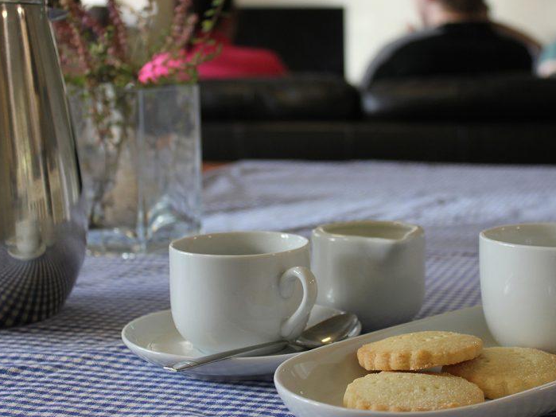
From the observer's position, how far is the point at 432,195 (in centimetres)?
124

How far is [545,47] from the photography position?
538 centimetres

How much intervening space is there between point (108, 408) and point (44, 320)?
21cm

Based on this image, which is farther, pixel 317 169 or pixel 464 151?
pixel 464 151

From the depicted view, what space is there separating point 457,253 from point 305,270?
1.38 ft

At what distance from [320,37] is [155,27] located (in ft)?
16.4

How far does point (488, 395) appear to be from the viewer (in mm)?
430

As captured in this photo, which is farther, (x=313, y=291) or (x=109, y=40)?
(x=109, y=40)

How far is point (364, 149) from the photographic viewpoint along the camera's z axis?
2074 mm

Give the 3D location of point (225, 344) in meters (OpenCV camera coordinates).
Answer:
(-0.03, 0.08, 0.52)

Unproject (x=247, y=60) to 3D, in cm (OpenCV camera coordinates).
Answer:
(-11, -52, 302)

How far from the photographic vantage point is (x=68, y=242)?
0.64 meters

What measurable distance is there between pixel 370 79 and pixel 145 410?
2.39m

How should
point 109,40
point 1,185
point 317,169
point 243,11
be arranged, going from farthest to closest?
point 243,11
point 317,169
point 109,40
point 1,185

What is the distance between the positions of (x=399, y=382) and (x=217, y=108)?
1.78m

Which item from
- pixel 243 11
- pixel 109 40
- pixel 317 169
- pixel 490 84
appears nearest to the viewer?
pixel 109 40

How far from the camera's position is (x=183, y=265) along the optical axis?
0.52 meters

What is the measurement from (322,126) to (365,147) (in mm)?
117

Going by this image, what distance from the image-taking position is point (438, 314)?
0.61 m

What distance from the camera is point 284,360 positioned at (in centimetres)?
50

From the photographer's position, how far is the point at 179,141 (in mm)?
906

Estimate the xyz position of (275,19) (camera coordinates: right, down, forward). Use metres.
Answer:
(-0.02, -1.29, 5.89)

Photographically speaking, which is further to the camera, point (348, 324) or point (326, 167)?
point (326, 167)
